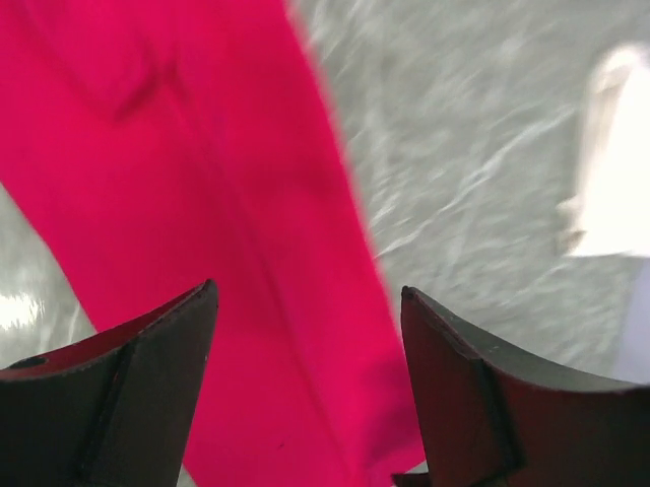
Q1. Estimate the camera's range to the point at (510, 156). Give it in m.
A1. Roughly 0.415 m.

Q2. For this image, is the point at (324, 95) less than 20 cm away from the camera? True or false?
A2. False.

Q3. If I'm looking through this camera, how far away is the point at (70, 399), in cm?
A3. Its depth is about 6.5 cm.

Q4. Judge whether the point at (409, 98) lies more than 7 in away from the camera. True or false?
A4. True.

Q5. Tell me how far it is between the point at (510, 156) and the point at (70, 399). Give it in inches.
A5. My estimate is 17.3 in.

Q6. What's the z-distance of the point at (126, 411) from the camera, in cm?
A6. 8.3 cm.

